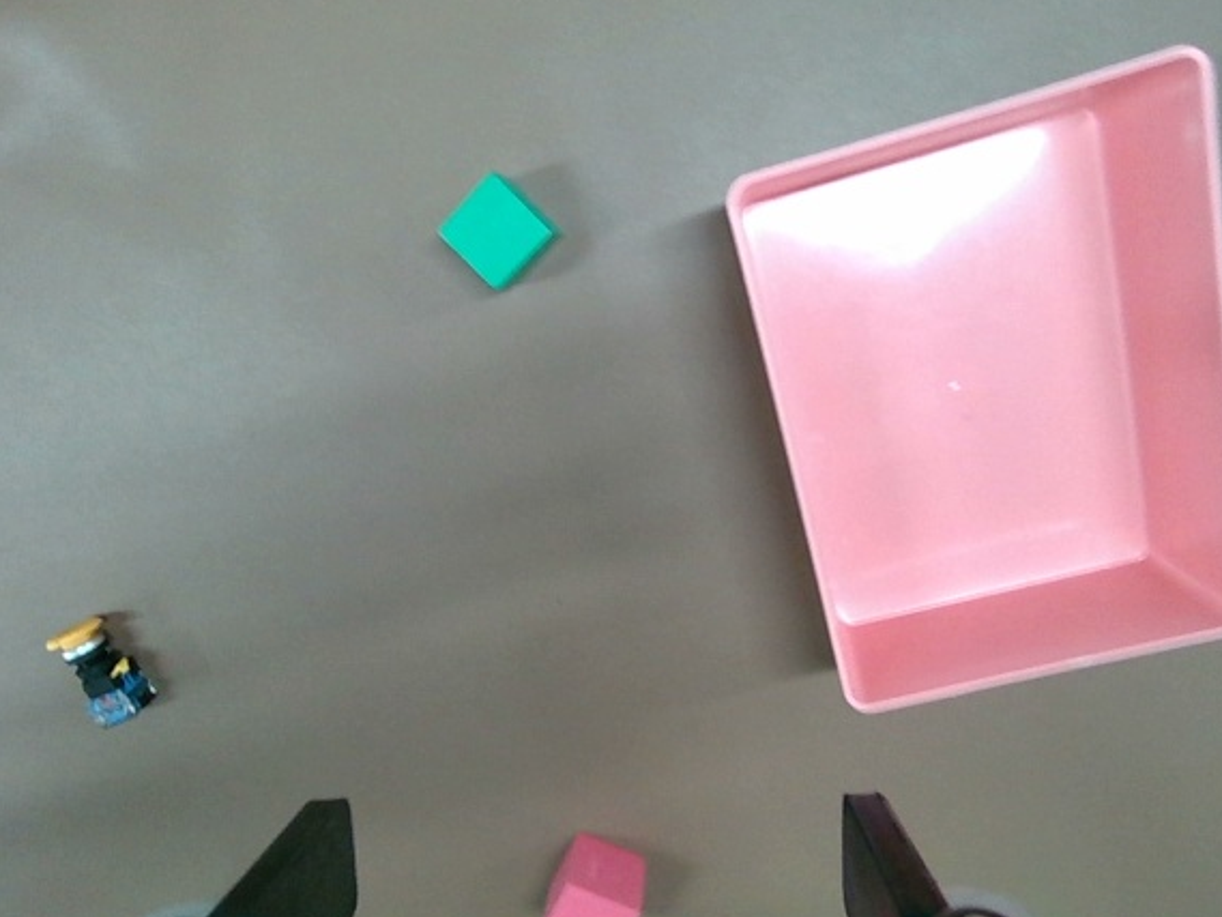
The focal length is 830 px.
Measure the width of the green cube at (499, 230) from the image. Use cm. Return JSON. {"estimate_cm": 5.1}
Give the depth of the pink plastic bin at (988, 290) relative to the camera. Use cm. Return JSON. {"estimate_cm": 52.5}
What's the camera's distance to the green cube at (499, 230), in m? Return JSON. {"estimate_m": 0.490}
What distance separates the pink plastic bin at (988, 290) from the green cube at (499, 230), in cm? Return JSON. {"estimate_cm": 30.7}
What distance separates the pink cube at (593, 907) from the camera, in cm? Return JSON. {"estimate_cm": 62.0}
